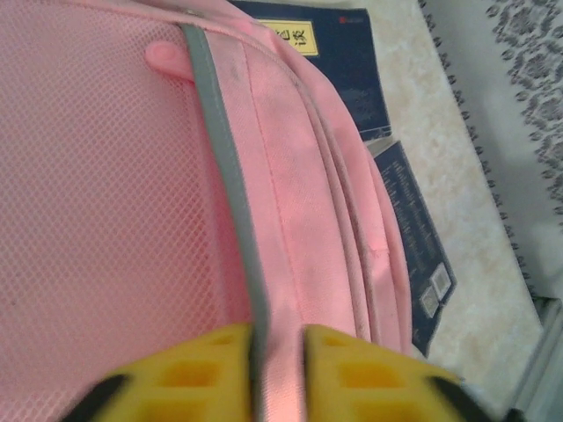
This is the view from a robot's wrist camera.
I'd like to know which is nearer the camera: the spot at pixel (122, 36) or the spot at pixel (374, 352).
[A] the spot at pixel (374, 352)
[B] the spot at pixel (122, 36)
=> [A]
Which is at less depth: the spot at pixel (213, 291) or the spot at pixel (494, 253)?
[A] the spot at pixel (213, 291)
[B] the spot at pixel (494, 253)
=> [A]
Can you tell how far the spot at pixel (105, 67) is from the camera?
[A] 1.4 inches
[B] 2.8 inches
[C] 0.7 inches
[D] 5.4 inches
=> [D]
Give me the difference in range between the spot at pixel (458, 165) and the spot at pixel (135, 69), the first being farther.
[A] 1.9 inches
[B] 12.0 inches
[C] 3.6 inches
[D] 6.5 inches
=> [B]
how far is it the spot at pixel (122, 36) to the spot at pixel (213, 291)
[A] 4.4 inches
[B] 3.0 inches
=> [A]
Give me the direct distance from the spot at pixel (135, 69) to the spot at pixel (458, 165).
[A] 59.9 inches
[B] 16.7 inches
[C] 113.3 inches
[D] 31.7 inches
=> [B]
